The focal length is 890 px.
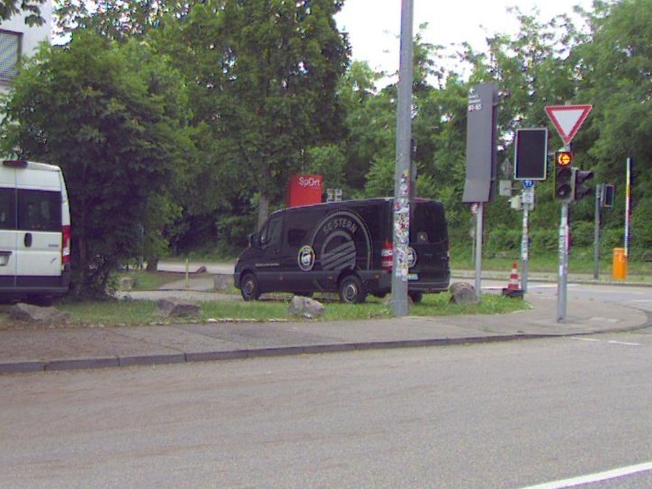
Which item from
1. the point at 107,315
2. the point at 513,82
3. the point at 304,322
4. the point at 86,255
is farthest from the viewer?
the point at 513,82

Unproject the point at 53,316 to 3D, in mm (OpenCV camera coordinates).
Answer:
(-4111, 1066, 12937)

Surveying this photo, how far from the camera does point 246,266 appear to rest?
2283 centimetres

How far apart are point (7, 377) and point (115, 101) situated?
337 inches

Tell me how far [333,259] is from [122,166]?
213 inches

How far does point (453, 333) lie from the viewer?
594 inches

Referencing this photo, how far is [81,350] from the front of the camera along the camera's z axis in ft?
34.1

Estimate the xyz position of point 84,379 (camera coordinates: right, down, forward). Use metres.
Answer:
(-2.50, 1.37, 8.96)

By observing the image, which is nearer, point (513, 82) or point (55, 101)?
point (55, 101)

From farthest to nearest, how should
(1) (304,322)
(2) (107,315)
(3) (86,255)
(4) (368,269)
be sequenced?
(4) (368,269)
(3) (86,255)
(1) (304,322)
(2) (107,315)

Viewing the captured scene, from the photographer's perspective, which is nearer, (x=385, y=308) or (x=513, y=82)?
(x=385, y=308)

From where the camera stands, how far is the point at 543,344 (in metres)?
14.2

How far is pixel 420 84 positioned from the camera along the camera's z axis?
6123cm

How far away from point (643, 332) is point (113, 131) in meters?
9.88

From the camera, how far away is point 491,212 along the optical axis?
54462mm

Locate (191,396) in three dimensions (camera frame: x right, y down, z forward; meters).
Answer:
(-1.28, 1.40, 8.35)

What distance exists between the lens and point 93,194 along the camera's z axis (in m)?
18.9

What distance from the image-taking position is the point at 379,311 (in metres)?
17.3

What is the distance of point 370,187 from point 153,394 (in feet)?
179

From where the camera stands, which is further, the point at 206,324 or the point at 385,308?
the point at 385,308

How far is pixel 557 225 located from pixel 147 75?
3442 cm

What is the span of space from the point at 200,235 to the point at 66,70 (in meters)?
54.1

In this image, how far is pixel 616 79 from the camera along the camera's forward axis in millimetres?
42553
